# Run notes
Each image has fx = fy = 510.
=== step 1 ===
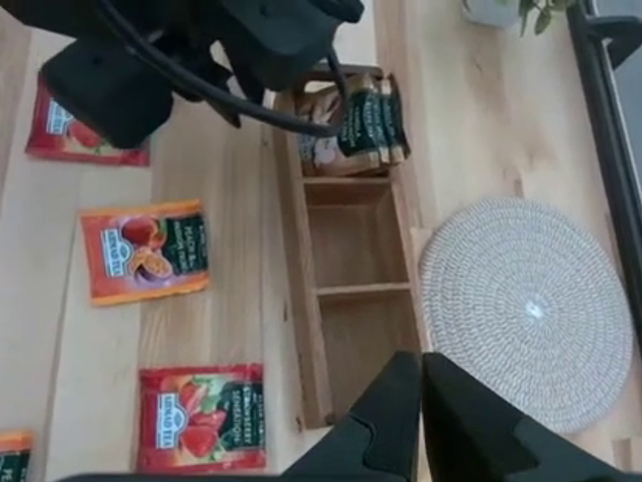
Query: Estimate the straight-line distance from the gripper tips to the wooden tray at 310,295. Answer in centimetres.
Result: 20.9 cm
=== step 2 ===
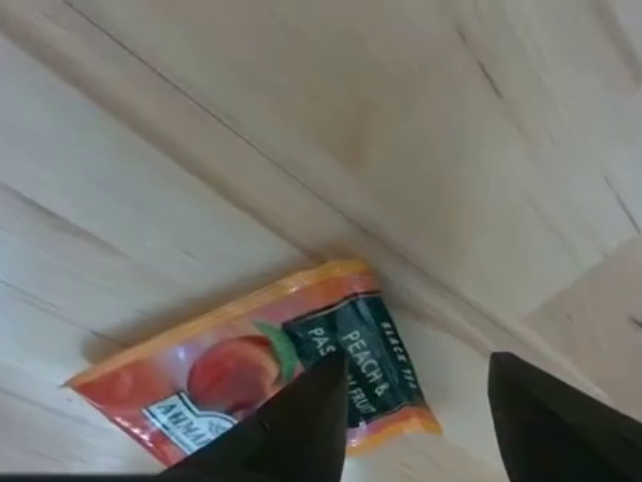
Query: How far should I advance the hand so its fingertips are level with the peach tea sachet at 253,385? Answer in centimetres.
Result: 1.0 cm
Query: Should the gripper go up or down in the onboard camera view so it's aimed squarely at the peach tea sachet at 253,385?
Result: down
